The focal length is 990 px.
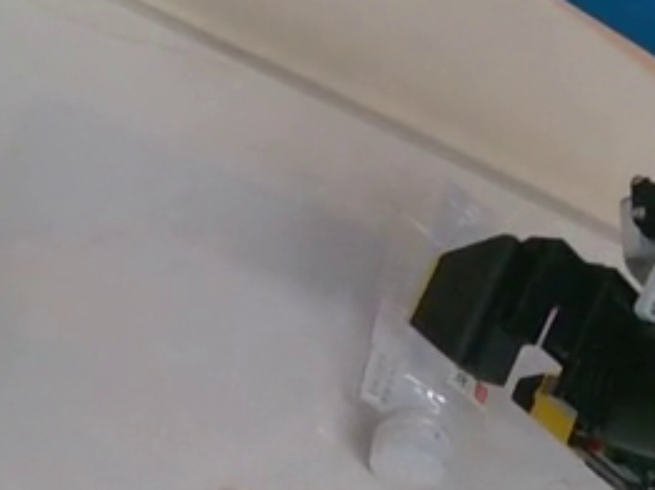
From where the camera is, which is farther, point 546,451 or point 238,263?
point 546,451

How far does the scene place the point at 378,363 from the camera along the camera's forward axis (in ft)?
1.824

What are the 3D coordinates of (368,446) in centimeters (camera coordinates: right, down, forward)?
(2.2, 10.9, 52.5)

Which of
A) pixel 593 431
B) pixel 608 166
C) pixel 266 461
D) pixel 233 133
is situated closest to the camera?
pixel 593 431

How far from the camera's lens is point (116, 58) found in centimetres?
57.1

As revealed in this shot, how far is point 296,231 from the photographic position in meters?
0.582

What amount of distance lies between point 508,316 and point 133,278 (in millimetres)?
192

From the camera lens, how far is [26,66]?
527mm

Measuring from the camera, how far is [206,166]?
1.859 feet

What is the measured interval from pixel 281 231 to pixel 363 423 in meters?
0.123

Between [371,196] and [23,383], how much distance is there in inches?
11.16

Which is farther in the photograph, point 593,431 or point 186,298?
point 186,298

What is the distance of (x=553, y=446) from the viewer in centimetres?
61.7

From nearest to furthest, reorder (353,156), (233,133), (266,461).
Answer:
1. (266,461)
2. (233,133)
3. (353,156)

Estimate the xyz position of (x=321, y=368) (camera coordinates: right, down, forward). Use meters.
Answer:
(-0.004, 0.068, 0.536)

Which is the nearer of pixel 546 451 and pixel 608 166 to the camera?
pixel 546 451

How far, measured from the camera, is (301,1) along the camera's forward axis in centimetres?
63.7

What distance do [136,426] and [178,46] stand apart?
0.844ft

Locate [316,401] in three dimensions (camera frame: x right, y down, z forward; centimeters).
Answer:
(-0.6, 8.4, 52.1)

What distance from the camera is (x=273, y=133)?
61.6 centimetres

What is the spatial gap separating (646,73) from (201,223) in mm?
342

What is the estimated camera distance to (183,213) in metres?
0.537

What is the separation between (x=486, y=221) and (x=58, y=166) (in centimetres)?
31.0
